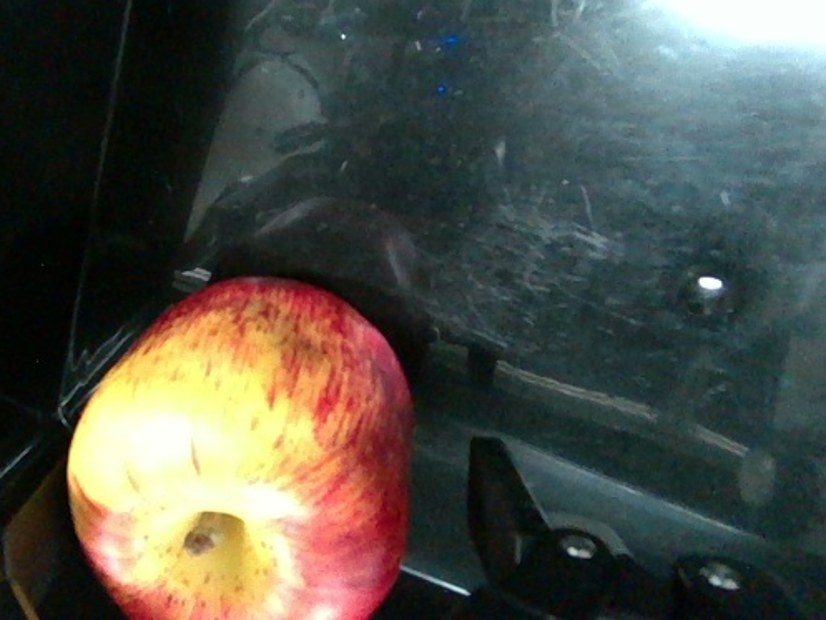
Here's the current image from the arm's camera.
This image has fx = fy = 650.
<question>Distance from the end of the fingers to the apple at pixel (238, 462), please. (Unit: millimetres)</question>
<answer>It measures 60 mm.</answer>
